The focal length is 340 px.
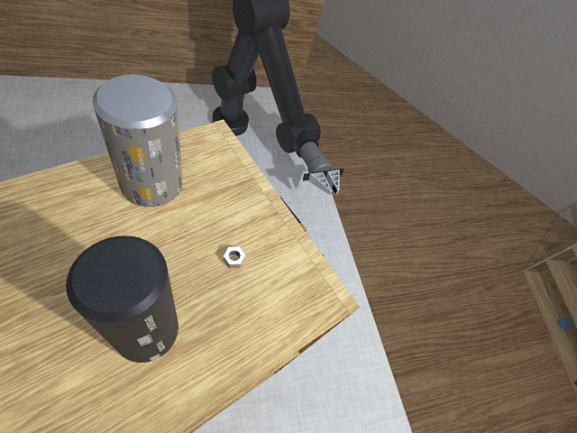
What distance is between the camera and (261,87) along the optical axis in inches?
47.62

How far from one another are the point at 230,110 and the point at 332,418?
0.83 metres

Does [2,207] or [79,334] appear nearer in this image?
[79,334]

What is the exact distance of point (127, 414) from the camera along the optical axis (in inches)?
10.50

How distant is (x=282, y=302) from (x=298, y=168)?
741 millimetres

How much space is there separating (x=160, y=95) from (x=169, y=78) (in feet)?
3.06

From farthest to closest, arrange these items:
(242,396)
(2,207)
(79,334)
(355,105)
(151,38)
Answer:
1. (355,105)
2. (151,38)
3. (242,396)
4. (2,207)
5. (79,334)

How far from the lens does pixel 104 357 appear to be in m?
0.28

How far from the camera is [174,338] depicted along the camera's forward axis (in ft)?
0.95

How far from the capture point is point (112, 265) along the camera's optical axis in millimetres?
193

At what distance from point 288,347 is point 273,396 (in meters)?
0.45

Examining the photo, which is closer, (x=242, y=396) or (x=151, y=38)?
(x=242, y=396)

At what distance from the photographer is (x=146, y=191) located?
339 millimetres

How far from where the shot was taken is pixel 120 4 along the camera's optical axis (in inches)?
35.20

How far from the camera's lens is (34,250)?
1.042 feet

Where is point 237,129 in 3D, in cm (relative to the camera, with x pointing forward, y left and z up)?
(103.2, 15.6, 26.6)

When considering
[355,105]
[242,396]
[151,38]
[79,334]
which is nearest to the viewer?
[79,334]

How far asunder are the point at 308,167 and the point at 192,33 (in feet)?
1.82

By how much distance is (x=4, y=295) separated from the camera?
0.29m

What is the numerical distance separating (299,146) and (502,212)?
2097mm

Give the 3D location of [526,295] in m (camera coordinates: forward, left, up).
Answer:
(2.031, -1.435, -0.475)

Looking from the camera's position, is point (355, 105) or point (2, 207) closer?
point (2, 207)

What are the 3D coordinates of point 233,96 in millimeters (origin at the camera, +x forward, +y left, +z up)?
(947, 153, 335)
